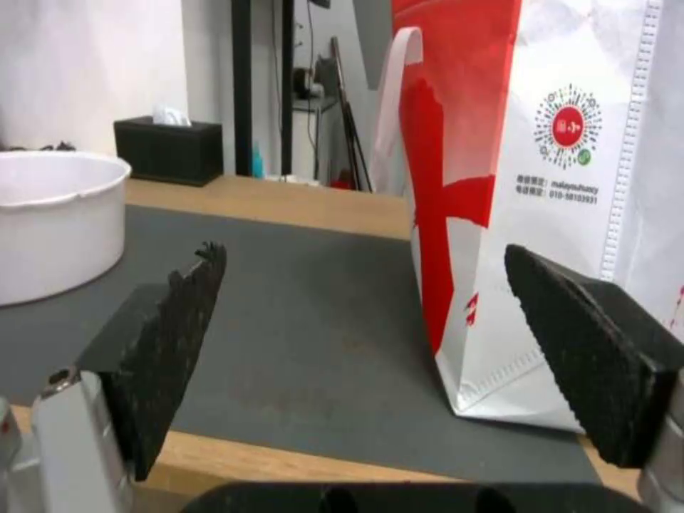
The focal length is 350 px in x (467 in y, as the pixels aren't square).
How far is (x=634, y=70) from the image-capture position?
0.800 ft

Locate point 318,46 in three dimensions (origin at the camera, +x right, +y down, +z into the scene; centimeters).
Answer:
(-21.4, -127.3, 278.5)

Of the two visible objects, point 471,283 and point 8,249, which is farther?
point 8,249

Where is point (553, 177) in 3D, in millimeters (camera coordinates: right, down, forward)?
(157, -45, 259)

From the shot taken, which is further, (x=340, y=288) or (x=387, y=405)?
(x=340, y=288)

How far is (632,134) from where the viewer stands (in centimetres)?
24.8

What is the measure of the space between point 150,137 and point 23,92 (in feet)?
1.446

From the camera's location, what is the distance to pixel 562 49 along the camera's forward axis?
0.814 feet

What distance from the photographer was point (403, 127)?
352 mm

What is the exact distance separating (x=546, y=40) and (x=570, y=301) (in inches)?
8.55

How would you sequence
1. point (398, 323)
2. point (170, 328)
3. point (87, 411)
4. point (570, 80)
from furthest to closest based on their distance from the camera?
point (398, 323), point (570, 80), point (170, 328), point (87, 411)

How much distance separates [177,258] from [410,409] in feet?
1.210

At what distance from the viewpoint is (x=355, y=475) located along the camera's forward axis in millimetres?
263

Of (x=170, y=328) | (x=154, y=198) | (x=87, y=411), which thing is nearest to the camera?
(x=87, y=411)

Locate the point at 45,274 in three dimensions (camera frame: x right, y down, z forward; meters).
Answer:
(-0.334, 0.015, 0.381)

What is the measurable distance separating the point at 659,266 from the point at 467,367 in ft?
0.497

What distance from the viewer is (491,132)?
26.6 cm

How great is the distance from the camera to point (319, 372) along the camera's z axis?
34.5cm

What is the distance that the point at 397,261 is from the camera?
55.7 centimetres

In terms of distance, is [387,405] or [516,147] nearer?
[516,147]

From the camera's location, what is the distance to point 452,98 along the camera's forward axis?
0.286 meters

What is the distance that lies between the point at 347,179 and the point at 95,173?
97.88 inches

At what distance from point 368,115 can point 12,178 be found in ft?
8.591
